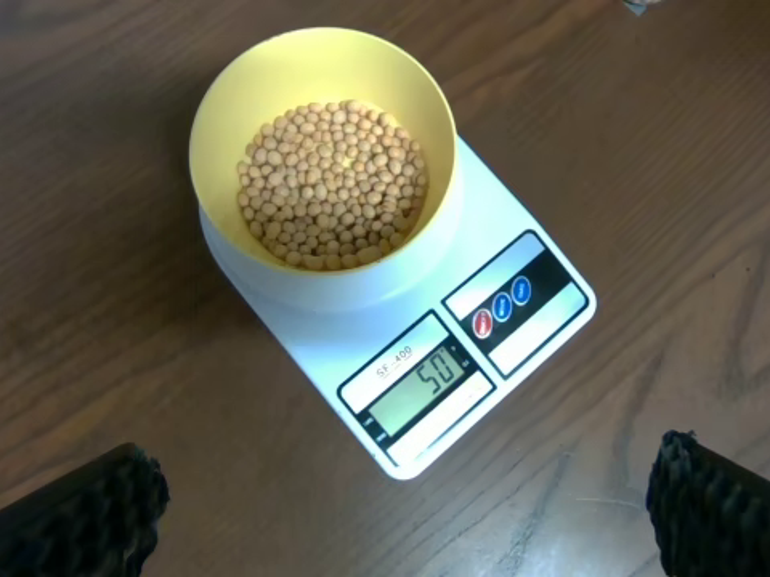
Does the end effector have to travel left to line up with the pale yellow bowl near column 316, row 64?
Yes
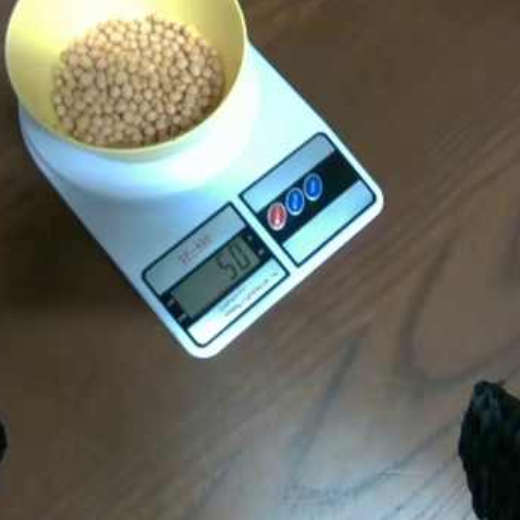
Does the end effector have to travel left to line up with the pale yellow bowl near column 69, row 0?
Yes
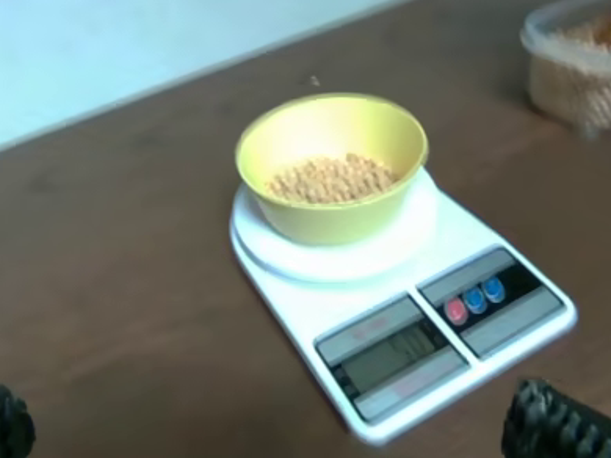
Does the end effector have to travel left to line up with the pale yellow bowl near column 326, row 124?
No
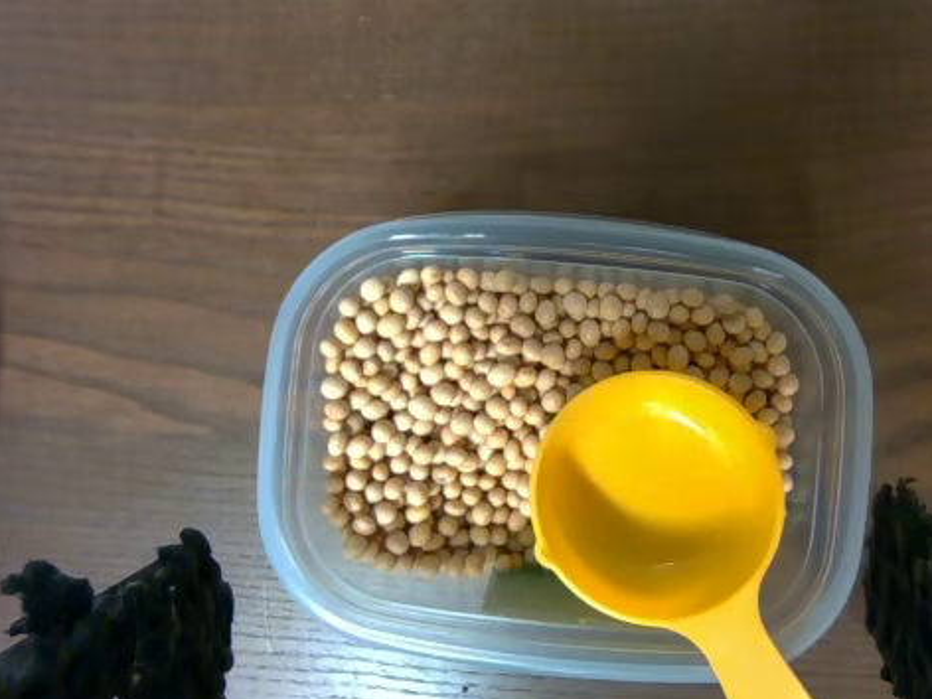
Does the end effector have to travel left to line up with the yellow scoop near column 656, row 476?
No
